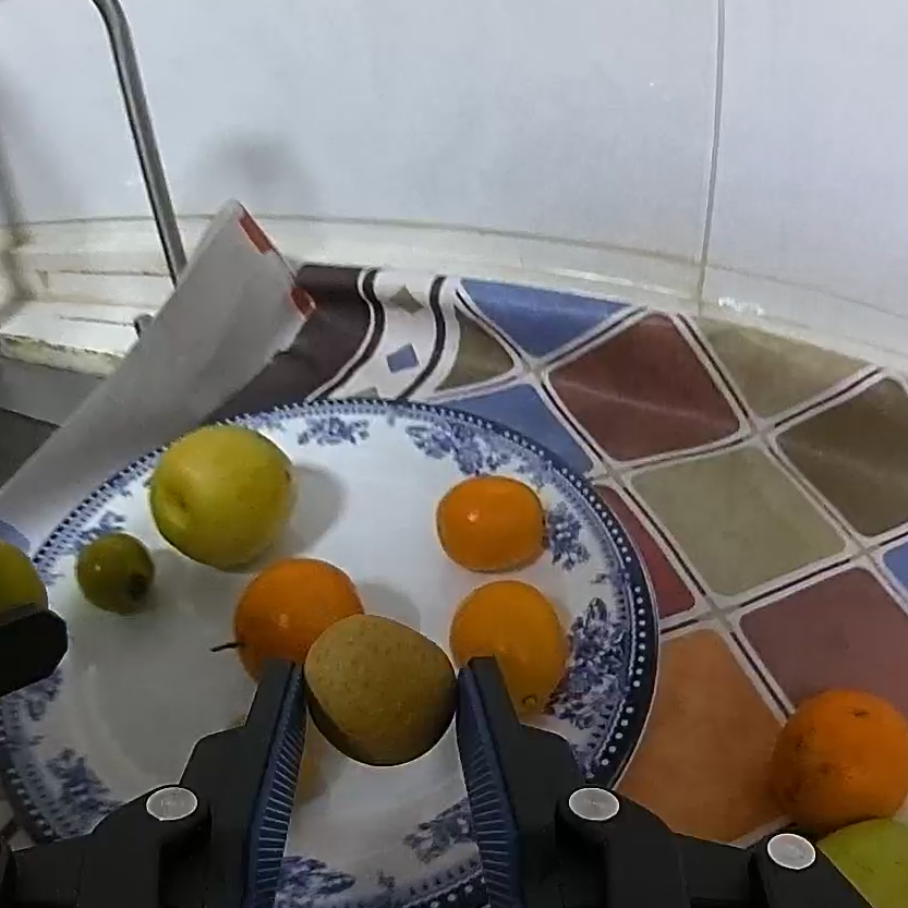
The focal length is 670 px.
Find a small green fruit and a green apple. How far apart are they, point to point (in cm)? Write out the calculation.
Small green fruit: pixel (112, 570), depth ≈ 21.4 cm
Green apple: pixel (221, 486), depth ≈ 21.1 cm
Gap across the image ≈ 4.9 cm
Depth gap = 21.4 - 21.1 = 0.3 cm
Straight-line distance = √(gap across the image² + depth gap²) = √(4.9² + 0.3²) = 4.9 cm
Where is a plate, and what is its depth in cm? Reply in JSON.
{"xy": [379, 864], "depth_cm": 14.7}
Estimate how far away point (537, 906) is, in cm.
6.3
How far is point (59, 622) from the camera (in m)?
0.138
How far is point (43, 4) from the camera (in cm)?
31.2
